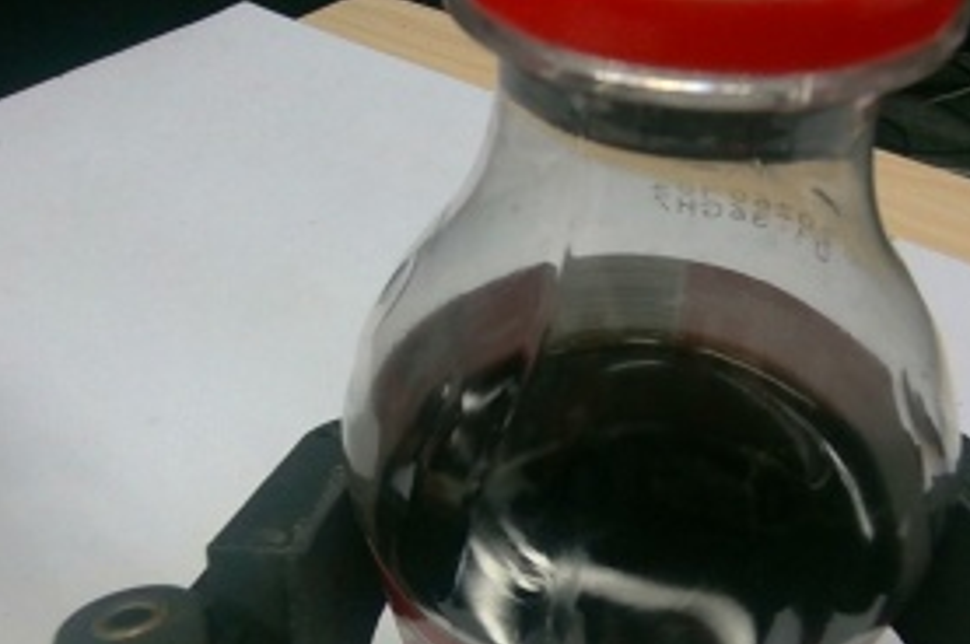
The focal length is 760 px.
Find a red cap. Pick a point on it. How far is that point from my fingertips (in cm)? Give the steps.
Where the fingertips would meet: pixel (615, 460), depth ≈ 11.2 cm
Red cap: pixel (754, 36), depth ≈ 5.0 cm
Ahead = object depth − fingertip depth = 5.0 − 11.2 = -6.2 cm
Right of the fingertips ≈ 0.4 cm
Down from the fingertips ≈ -3.1 cm
Total distance = √(ahead² + right² + down²) = √((-6.2)² + 0.4² + (-3.1)²) = 6.9 cm
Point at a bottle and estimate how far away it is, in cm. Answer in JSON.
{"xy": [653, 425], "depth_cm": 6.3}
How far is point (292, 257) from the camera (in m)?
0.298
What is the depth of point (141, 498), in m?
0.219
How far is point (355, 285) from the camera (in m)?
0.284
